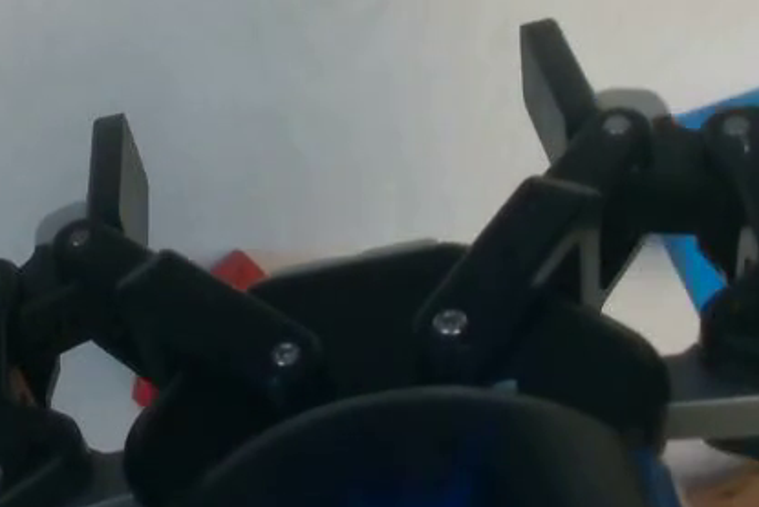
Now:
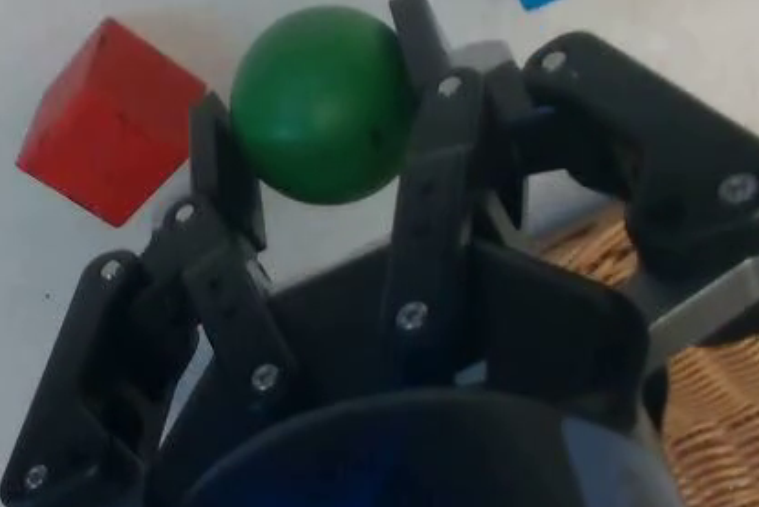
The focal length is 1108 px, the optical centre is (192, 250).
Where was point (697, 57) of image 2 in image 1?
out of view
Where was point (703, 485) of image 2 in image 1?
out of view
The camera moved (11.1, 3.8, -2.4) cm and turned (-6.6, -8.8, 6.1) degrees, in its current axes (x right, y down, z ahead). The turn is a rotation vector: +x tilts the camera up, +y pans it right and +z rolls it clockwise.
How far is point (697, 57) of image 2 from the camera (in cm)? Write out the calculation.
In image 1: out of view, so can't triangulate
Depth by eye ≈ 41.0 cm
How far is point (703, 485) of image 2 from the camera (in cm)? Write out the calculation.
In image 1: out of view, so can't triangulate
Depth by eye ≈ 51.4 cm
